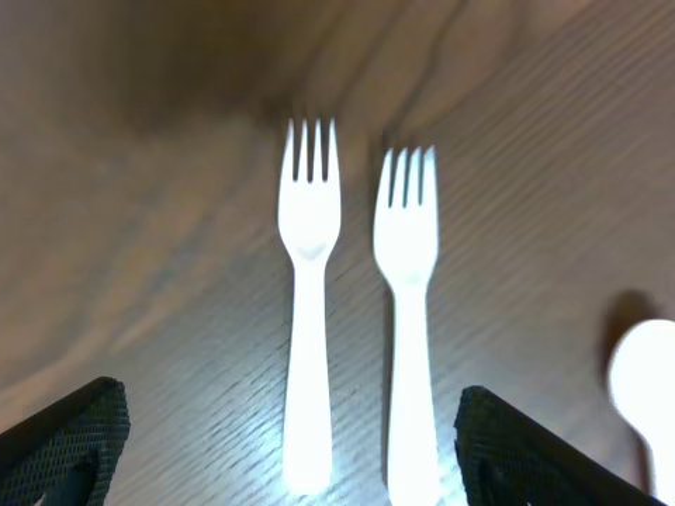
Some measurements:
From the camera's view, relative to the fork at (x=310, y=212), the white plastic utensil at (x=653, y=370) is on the right.
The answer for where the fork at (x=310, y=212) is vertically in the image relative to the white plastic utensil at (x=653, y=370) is up.
